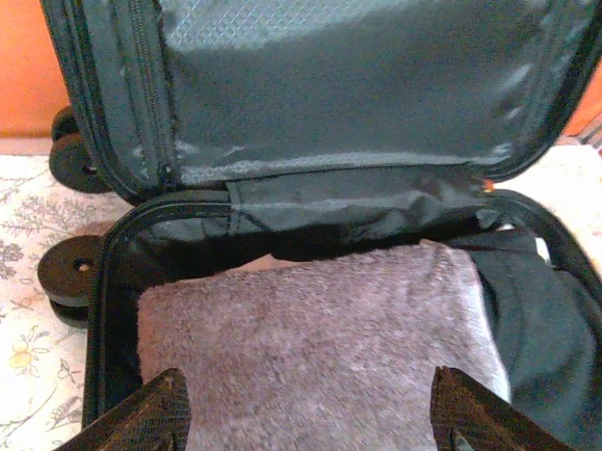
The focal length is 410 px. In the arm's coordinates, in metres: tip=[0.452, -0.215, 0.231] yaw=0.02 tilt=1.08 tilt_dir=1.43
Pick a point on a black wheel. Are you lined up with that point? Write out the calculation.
Black wheel: pixel (72, 166)
Spot straight below the gripper: (250, 444)
Offset right in the picture ≈ -0.137 m
Offset up in the picture ≈ 0.192 m
Picture right, in the arm's axes = (cos(yaw), sin(yaw)) = (cos(0.02), sin(0.02)) = (1.000, 0.020)
Picture up, in the arm's axes = (-sin(yaw), cos(yaw)) = (-0.020, 1.000)
Move = offset right · picture right + offset up · picture up = -0.137 · (1.000, 0.020) + 0.192 · (-0.020, 1.000) = (-0.141, 0.189) m
Target = tip + move = (0.452, -0.215) + (-0.141, 0.189) = (0.311, -0.026) m
Length of the move = √((-0.141)² + 0.189²) = 0.236 m
Lined up (within 0.02 m)? 0.236 ≥ 0.02, so no
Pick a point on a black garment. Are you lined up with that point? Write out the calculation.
Black garment: pixel (571, 371)
Spot straight below the gripper: (250, 444)
Offset right in the picture ≈ 0.216 m
Offset up in the picture ≈ 0.057 m
Picture right, in the arm's axes = (cos(yaw), sin(yaw)) = (cos(0.02), sin(0.02)) = (1.000, 0.020)
Picture up, in the arm's axes = (-sin(yaw), cos(yaw)) = (-0.020, 1.000)
Move = offset right · picture right + offset up · picture up = 0.216 · (1.000, 0.020) + 0.057 · (-0.020, 1.000) = (0.215, 0.061) m
Target = tip + move = (0.452, -0.215) + (0.215, 0.061) = (0.667, -0.154) m
Length of the move = √(0.215² + 0.061²) = 0.223 m
Lined up (within 0.02 m)? 0.223 ≥ 0.02, so no
